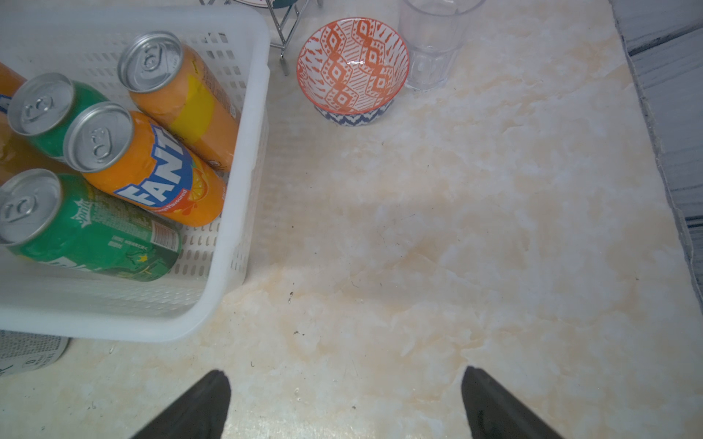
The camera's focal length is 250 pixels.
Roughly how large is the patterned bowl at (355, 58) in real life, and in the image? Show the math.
Real size: about 11.4 cm
Edges: (321, 113), (381, 22)
Size in pixels = sqrt((381 - 321)^2 + (113 - 22)^2) = 109 px
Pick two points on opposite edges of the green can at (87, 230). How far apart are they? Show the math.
Real size: about 6.1 cm
Edges: (80, 270), (95, 189)
Size in pixels = sqrt((95 - 80)^2 + (270 - 189)^2) = 82 px
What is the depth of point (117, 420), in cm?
24.0
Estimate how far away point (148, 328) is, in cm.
15.3
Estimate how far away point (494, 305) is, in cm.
23.6
